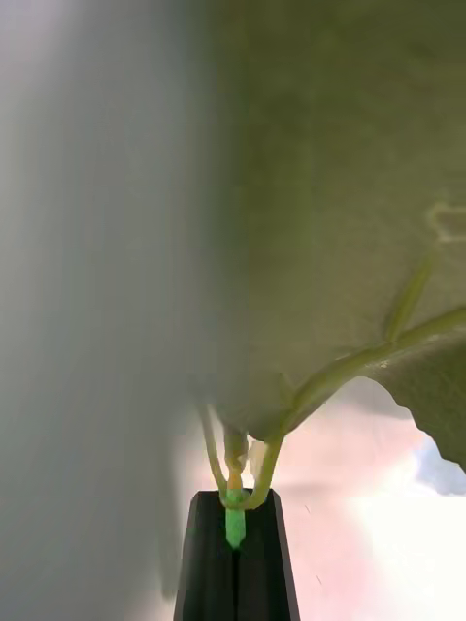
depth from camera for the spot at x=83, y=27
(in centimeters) I'd say 11.8 centimeters.
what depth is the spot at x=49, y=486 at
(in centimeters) Close to 13.8 centimeters.
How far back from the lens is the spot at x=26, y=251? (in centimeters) It's roughly 13.0 centimeters from the lens.
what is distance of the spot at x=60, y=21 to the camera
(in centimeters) Maybe 11.9 centimeters.
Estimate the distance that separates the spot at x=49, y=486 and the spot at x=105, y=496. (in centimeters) About 2.3 centimeters, straight-line.
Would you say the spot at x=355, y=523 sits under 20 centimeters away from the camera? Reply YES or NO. YES
